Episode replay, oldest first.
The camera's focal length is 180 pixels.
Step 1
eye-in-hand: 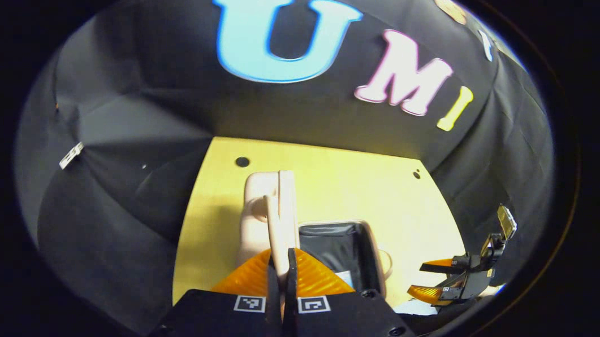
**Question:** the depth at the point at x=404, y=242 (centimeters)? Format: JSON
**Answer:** {"estimate_cm": 51.9}

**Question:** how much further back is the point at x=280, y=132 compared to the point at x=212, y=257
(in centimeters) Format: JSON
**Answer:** {"estimate_cm": 27.8}

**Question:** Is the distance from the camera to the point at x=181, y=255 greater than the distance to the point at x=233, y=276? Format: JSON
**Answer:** {"estimate": true}

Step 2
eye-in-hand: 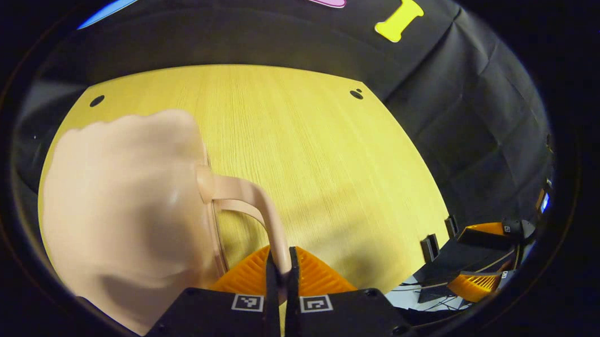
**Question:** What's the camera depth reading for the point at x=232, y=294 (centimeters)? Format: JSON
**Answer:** {"estimate_cm": 5.8}

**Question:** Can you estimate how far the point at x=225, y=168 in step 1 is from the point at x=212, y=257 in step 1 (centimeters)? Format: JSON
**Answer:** {"estimate_cm": 34.7}

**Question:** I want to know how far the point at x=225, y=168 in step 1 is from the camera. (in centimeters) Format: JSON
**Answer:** {"estimate_cm": 60.3}

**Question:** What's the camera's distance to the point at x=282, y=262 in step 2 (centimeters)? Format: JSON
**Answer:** {"estimate_cm": 10.0}

